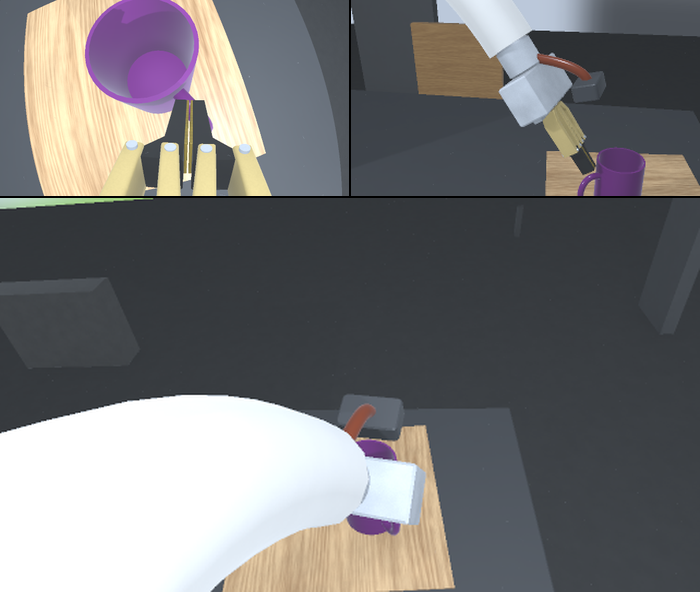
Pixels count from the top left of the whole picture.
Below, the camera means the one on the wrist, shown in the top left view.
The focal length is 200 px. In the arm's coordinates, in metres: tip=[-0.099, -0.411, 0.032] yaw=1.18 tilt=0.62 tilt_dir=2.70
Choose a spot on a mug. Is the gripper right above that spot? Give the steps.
Mug: pixel (144, 53)
Going straight down, the gripper lands at: (188, 114)
Error right in the image ≈ -0.050 m
Error up in the image ≈ 0.070 m
Image right, in the arm's axes = (cos(yaw), sin(yaw)) = (cos(1.18), sin(1.18)) = (0.381, 0.925)
Image up, in the arm's axes = (-sin(yaw), cos(yaw)) = (-0.925, 0.381)
Move = error right · image right + error up · image up = -0.050 · (0.381, 0.925) + 0.070 · (-0.925, 0.381) = (-0.084, -0.020) m
Goal = tip + move = (-0.099, -0.411) + (-0.084, -0.020) = (-0.183, -0.431) m
Length of the move = √((-0.084)² + (-0.020)²) = 0.086 m
Lined up (within 0.02 m)? 0.086 ≥ 0.02, so no
